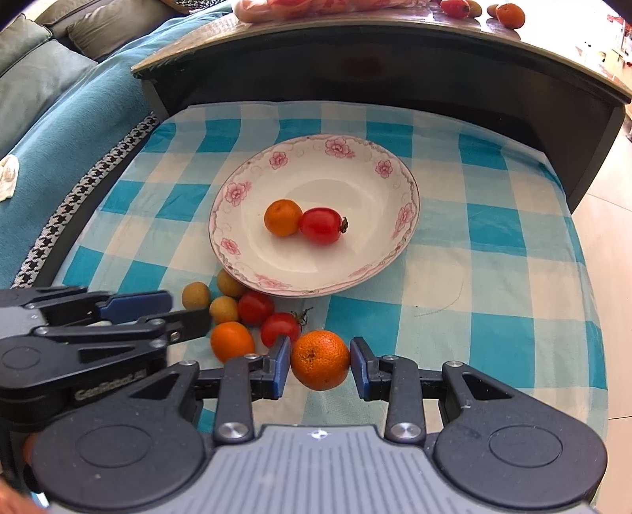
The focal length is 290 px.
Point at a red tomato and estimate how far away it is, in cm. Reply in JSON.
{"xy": [321, 225], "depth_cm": 23.2}
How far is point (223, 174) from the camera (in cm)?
32.6
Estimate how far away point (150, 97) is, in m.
0.328
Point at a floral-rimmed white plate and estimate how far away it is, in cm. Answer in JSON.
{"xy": [352, 175], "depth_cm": 28.0}
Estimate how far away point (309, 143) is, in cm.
28.8
